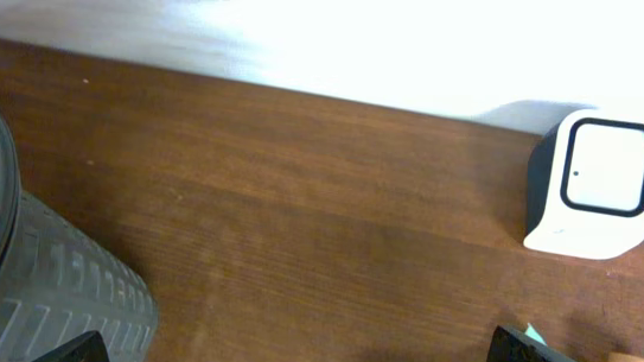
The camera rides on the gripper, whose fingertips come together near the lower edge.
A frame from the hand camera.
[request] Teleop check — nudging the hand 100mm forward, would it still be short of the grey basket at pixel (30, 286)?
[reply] no
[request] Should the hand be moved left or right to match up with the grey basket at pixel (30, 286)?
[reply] left
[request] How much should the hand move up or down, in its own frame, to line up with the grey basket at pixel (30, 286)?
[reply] down 40mm
